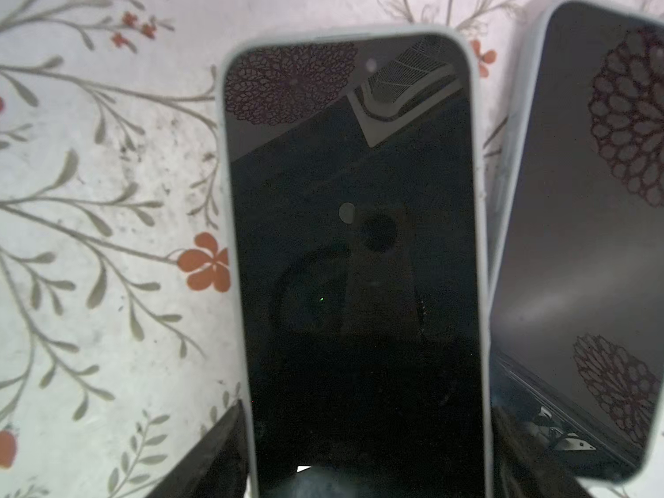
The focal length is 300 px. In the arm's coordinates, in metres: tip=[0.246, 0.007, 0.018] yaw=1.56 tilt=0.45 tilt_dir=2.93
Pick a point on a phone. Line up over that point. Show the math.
Phone: pixel (354, 183)
Going straight down, the gripper lands at: (368, 423)
Offset right in the image ~ -0.004 m
Offset up in the image ~ 0.070 m
Image right, in the arm's axes = (cos(yaw), sin(yaw)) = (cos(1.56), sin(1.56)) = (0.011, 1.000)
Image up, in the arm's axes = (-sin(yaw), cos(yaw)) = (-1.000, 0.011)
Move = offset right * image right + offset up * image up = -0.004 * (0.011, 1.000) + 0.070 * (-1.000, 0.011) = (-0.070, -0.003) m
Goal = tip + move = (0.246, 0.007) + (-0.070, -0.003) = (0.176, 0.004) m
Length of the move = sqrt((-0.070)**2 + (-0.003)**2) = 0.070 m
Lined up to begin with (within 0.02 m)? 0.070 >= 0.02, so no
